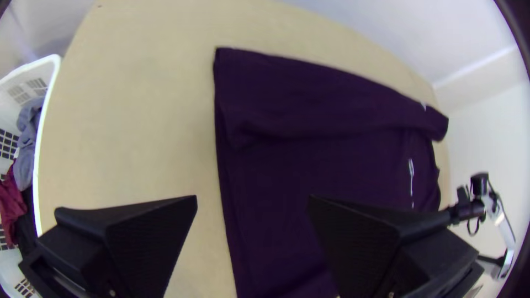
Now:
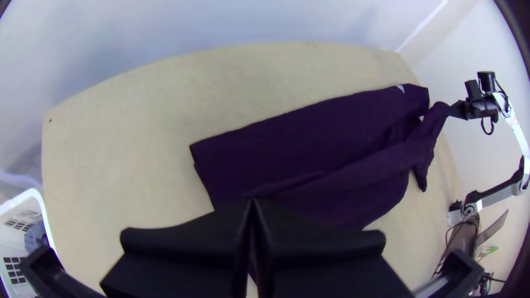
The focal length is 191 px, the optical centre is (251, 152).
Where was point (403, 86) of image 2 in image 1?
[427, 106]
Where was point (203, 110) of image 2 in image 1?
[239, 32]
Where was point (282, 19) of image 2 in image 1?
[334, 4]
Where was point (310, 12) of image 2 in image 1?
[360, 9]
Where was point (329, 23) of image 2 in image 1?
[376, 27]
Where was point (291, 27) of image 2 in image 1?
[340, 15]
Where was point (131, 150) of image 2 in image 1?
[164, 38]
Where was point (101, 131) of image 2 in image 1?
[145, 20]
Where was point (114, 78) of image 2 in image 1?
out of view
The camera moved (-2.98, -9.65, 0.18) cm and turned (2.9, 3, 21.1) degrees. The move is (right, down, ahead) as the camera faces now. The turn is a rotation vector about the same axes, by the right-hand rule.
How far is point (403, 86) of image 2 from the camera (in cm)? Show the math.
Same point in image 1: (427, 106)
Lens distortion: too large to triangulate
Estimated depth: about 38.6 cm
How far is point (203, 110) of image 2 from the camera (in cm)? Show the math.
Same point in image 1: (239, 32)
Lens distortion: too large to triangulate
Estimated depth: about 26.6 cm
